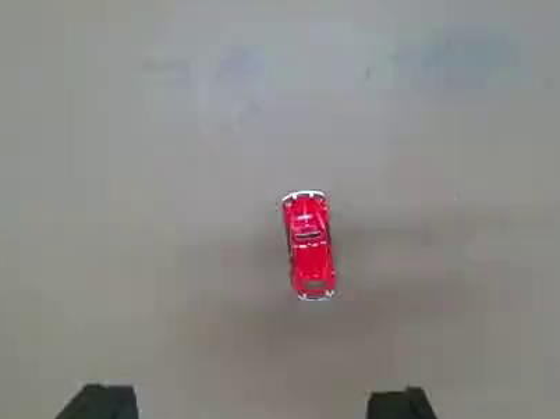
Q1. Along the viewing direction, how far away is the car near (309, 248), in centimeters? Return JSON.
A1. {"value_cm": 53.6}

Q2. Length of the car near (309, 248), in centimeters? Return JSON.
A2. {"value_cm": 11.4}

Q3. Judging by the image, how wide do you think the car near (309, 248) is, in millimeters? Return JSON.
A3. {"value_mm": 43}

